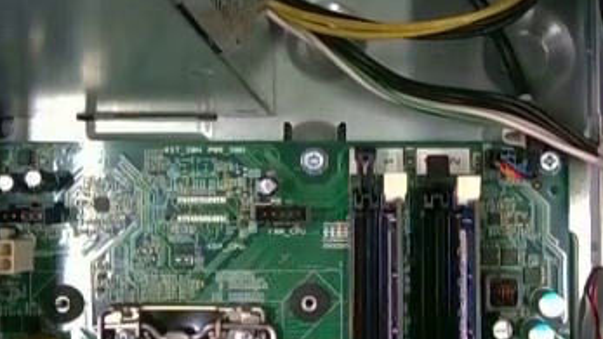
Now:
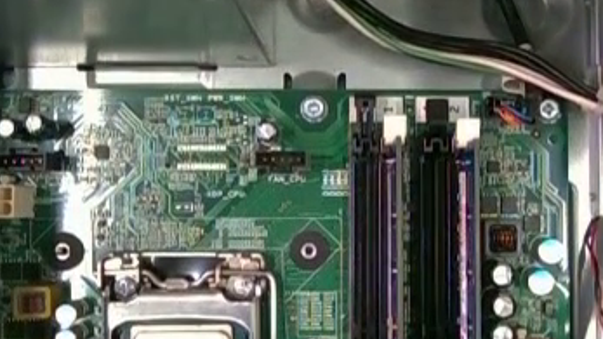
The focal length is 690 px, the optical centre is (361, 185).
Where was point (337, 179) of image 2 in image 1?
[338, 231]
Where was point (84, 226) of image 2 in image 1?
[84, 279]
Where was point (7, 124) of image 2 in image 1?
[7, 179]
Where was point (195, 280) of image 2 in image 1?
[195, 334]
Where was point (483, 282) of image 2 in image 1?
[484, 335]
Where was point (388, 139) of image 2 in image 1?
[388, 197]
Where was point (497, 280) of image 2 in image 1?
[498, 335]
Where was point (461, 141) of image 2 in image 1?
[462, 198]
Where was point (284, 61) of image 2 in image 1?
[284, 111]
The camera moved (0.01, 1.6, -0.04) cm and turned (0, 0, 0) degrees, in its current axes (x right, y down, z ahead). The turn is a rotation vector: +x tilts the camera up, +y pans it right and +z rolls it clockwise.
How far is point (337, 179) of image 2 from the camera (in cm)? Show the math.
Same point in image 1: (338, 231)
Lens distortion: small
Without the rotation = (338, 231) rotated by (0, 0, 0) degrees = (338, 231)
Parallax in y = 231 - 179 = 52 px
Pixels from centre = 231 - 185 = 46 px
Depth = (focal length * move down - pixels from centre * move ahead) / parallax = (690 * 1.6 - 46 * (-0.04)) / 52 = (1104 - (-1.84)) / 52 = 1105.84 / 52 = 21.3 cm
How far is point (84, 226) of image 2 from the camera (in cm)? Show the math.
Same point in image 1: (84, 279)
Lens distortion: small
Without the rotation = (84, 279) rotated by (0, 0, 0) degrees = (84, 279)
Parallax in y = 279 - 226 = 53 px
Pixels from centre = 279 - 185 = 94 px
Depth = (focal length * move down - pixels from centre * move ahead) / parallax = (690 * 1.6 - 94 * (-0.04)) / 53 = (1104 - (-3.76)) / 53 = 1107.76 / 53 = 20.9 cm
